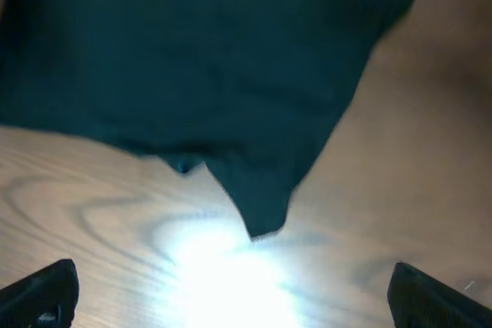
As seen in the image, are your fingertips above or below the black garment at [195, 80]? Below
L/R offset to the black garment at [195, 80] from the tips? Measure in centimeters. Left by 4.3 centimeters
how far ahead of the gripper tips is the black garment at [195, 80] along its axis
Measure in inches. Around 11.3 inches
